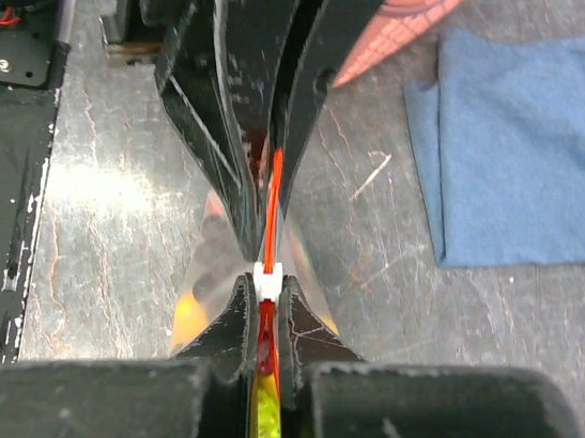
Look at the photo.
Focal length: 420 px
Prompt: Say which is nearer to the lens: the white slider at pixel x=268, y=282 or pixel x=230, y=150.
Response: the white slider at pixel x=268, y=282

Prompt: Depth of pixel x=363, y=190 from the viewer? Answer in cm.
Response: about 43.3 cm

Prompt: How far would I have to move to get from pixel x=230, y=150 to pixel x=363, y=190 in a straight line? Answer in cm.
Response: about 29.3 cm

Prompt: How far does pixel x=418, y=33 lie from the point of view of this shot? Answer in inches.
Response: about 17.0 in

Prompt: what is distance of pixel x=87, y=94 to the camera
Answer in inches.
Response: about 15.4 in

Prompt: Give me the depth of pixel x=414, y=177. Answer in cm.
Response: about 44.8 cm

